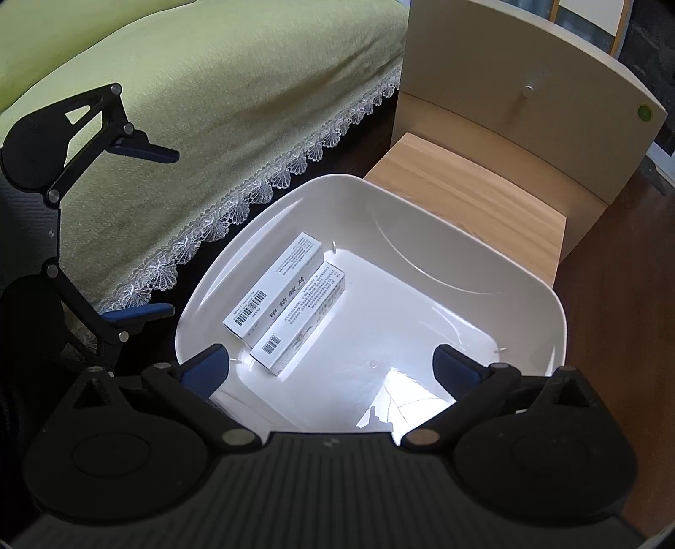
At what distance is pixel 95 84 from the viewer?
24.8 centimetres

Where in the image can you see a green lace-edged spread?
(203, 106)

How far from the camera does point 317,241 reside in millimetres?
311

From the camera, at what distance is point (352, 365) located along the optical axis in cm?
31.6

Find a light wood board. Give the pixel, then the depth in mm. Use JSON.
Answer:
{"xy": [464, 190], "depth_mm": 440}

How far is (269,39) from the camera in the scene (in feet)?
1.146

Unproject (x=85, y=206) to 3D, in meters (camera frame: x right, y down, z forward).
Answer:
(-0.261, -0.065, 0.249)

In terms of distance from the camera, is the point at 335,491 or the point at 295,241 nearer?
the point at 335,491

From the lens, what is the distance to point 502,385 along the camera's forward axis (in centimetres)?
7.4

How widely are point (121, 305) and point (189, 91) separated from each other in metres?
0.283

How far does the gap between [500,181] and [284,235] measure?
14.80 inches

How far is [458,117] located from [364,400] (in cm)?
43.2

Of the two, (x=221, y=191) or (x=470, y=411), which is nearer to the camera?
(x=470, y=411)

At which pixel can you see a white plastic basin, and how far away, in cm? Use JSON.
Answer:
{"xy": [426, 237], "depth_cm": 29.5}

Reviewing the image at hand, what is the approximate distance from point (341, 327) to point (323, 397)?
7.9 centimetres

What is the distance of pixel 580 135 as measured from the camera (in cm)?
30.8

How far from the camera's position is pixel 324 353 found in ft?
1.063

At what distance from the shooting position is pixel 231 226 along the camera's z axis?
1.686 feet

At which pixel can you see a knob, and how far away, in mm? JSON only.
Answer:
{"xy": [528, 91], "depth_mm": 319}

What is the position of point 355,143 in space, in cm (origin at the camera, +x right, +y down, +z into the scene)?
(6.5, -34.8, 82.4)

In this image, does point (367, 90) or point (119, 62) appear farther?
point (367, 90)
